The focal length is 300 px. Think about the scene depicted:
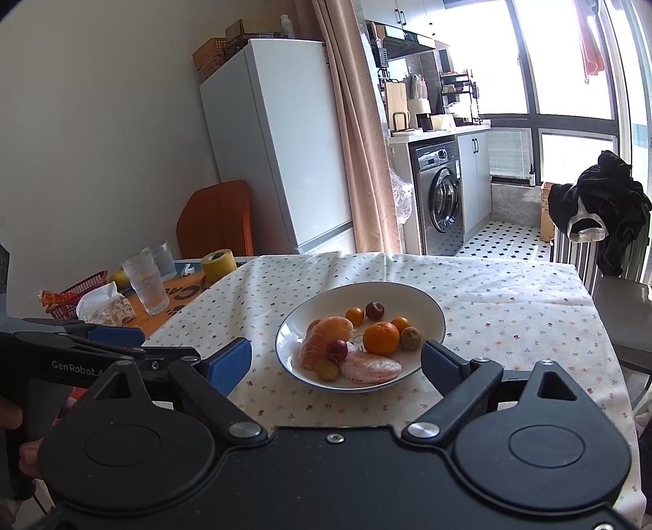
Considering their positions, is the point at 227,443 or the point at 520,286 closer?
the point at 227,443

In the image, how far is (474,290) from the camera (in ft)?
1.419

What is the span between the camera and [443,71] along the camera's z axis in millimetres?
2314

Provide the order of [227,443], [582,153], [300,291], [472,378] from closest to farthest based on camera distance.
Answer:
[227,443] → [472,378] → [300,291] → [582,153]

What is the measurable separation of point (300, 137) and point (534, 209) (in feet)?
7.326

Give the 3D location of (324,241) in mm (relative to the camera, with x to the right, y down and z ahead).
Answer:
(-43, -118, 1279)

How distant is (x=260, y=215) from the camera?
1.250 metres

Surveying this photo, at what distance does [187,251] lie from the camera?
1.334 meters

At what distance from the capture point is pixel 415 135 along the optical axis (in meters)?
1.538

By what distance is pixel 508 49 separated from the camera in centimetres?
179.0

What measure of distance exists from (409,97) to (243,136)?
172.9 centimetres

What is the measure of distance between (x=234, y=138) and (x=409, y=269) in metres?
1.019

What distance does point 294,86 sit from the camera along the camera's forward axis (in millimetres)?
1024

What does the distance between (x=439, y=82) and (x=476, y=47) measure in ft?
1.764

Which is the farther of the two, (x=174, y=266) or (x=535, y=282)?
(x=174, y=266)

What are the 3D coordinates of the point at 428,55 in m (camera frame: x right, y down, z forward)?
(0.890, -2.030, 2.264)

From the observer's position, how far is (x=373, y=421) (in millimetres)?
272

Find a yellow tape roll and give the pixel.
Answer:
(219, 263)

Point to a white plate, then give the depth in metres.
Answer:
[424, 301], 0.380 metres
